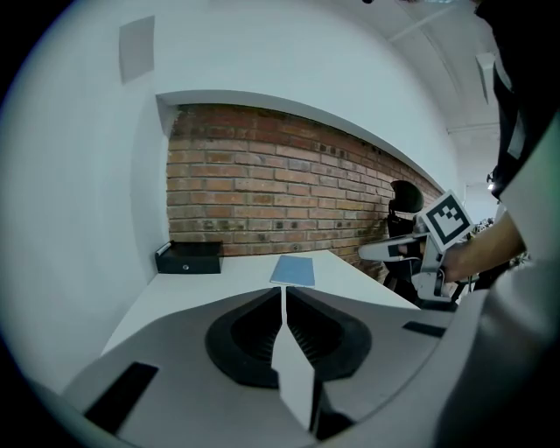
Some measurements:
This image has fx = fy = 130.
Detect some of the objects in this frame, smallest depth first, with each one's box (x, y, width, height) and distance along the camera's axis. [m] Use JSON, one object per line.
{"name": "black metal box", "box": [155, 241, 68, 33], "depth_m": 0.378}
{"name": "blue folder", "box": [270, 256, 45, 31], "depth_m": 0.508}

